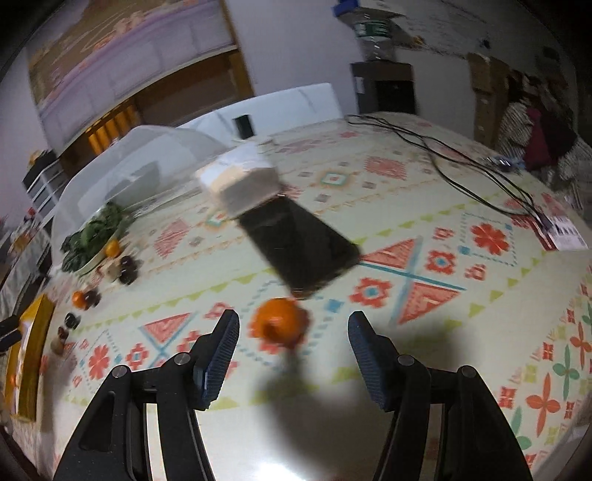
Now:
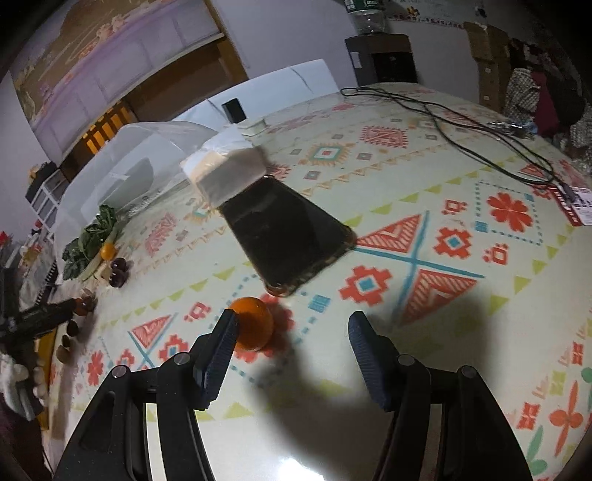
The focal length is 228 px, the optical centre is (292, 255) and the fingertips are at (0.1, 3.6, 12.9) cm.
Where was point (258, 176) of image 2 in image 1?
[272, 194]
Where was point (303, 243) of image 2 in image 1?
[319, 256]
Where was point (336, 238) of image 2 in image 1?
[345, 253]
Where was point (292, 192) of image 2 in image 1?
[306, 211]
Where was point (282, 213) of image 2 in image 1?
[299, 229]
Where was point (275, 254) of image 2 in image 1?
[295, 263]
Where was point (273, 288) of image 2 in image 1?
[294, 292]
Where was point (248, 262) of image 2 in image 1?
[267, 270]
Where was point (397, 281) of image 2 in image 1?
[395, 291]
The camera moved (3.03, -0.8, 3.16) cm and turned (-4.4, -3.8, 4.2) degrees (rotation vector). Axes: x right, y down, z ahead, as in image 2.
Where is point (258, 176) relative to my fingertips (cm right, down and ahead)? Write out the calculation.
In image 1: (272, 194)
Lens distortion: small
With the camera's turn undone = (272, 194) rotated by (4.4, 3.8, -4.2) degrees = (282, 176)
Shift in x = 282 - 258 = 24 px
Pixels from centre = 282 - 292 = -10 px
Depth = (focal length * move right - pixels from centre * move ahead) / shift = (228 * 3.03 - (-10) * 3.16) / 24 = (690.84 - (-31.6)) / 24 = 722.44 / 24 = 30.1 cm
Right of the camera: about -4.8 cm
Down from the camera: about -11.0 cm
Offset = (right, down, depth) - fingertips = (-4.8, -11.0, 30.1) - (0.1, 3.6, 12.9) = (-4.9, -14.6, 17.2) cm
Between the fingers? no
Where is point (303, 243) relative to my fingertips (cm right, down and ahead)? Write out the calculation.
In image 1: (319, 256)
Lens distortion: small
With the camera's turn undone = (319, 256) rotated by (4.4, 3.8, -4.2) degrees = (334, 236)
Shift in x = 334 - 303 = 31 px
Pixels from centre = 334 - 292 = 42 px
Depth = (focal length * move right - pixels from centre * move ahead) / shift = (228 * 3.03 - 42 * 3.16) / 31 = (690.84 - 132.72) / 31 = 558.12 / 31 = 18.0 cm
Right of the camera = (x - centre x) * depth / focal length = (303 - 292) * 18.0 / 228 = 0.9 cm
Down from the camera = (y - centre y) * depth / focal length = (243 - 255) * 18.0 / 228 = -0.9 cm
Offset = (right, down, depth) - fingertips = (0.9, -0.9, 18.0) - (0.1, 3.6, 12.9) = (0.8, -4.5, 5.1) cm
Between the fingers? no
